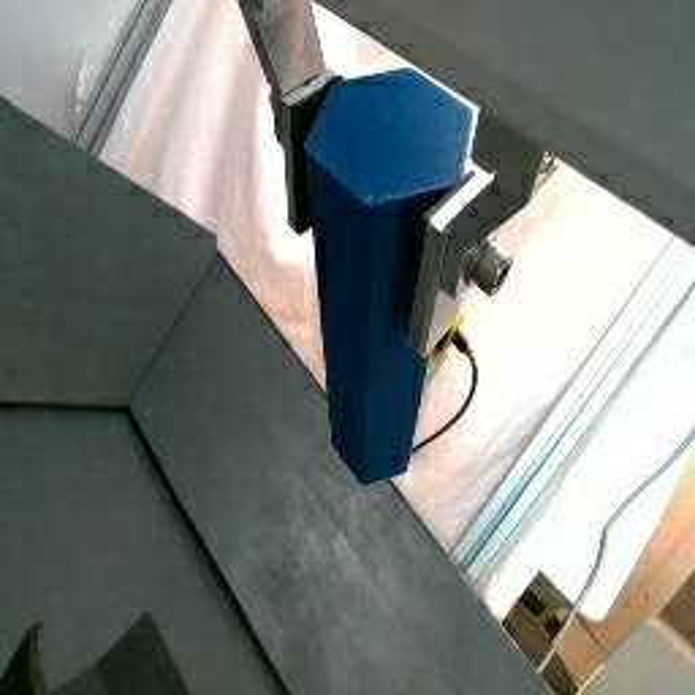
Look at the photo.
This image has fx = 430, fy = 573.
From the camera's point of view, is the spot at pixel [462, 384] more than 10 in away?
Yep.
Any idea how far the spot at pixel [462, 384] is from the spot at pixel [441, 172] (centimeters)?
50.0 cm.
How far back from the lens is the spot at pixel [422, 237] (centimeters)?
11.4 cm.
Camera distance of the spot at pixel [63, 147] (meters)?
0.431 m.
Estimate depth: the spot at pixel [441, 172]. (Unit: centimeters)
11.3 cm.
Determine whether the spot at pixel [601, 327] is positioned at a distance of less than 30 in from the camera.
Yep.
